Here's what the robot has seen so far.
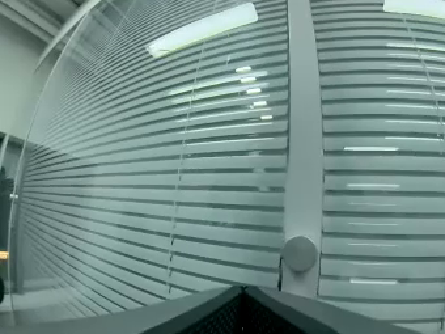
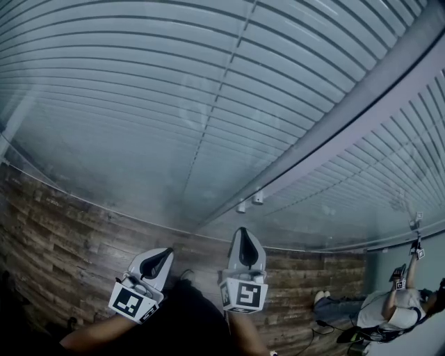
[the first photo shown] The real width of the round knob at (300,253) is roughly 3.1 cm.
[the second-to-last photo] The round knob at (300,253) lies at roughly 16.5 cm from the camera.
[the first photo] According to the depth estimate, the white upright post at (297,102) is 19.4 cm from the camera.
